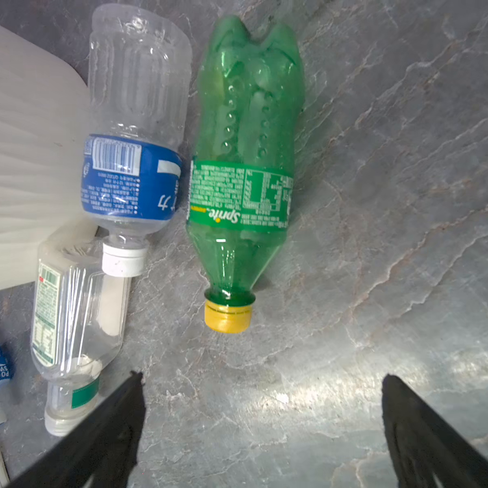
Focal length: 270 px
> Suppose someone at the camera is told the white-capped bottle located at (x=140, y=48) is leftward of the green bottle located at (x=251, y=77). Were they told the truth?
Yes
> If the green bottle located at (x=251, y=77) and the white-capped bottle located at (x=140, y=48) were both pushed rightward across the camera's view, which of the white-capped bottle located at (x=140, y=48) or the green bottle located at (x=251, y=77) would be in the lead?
The green bottle
